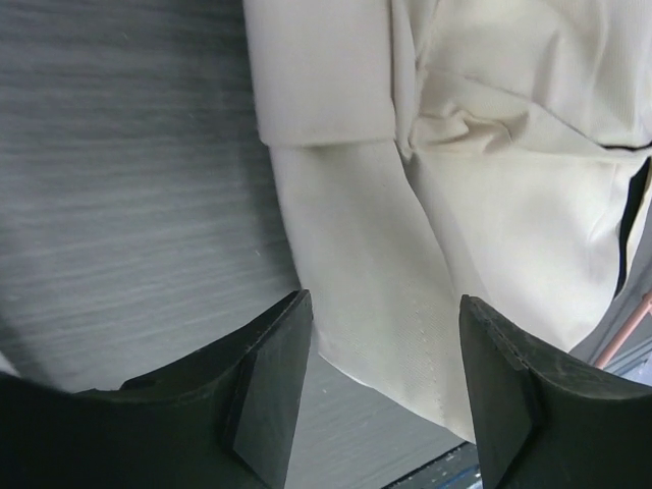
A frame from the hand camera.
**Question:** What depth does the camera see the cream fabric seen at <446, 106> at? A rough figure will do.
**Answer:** about 21 cm

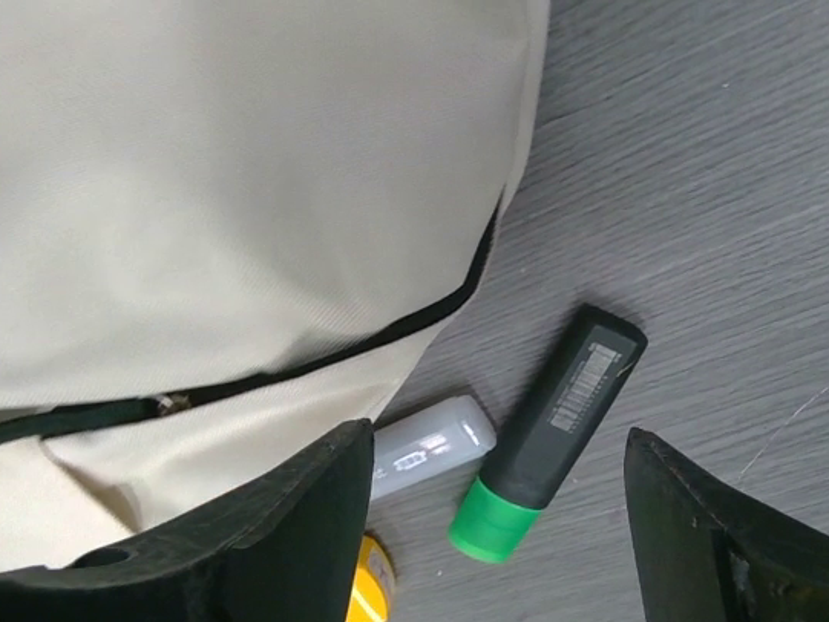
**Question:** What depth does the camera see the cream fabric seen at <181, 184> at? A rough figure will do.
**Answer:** about 14 cm

